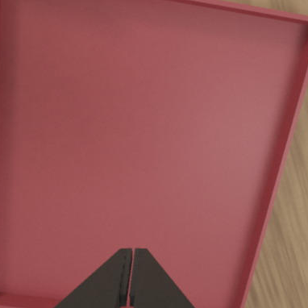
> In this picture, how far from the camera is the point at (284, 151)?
18.3 centimetres
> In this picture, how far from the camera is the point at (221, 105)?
18.6 centimetres
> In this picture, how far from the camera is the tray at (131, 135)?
19.2 centimetres
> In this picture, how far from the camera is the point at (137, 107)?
18.7 centimetres
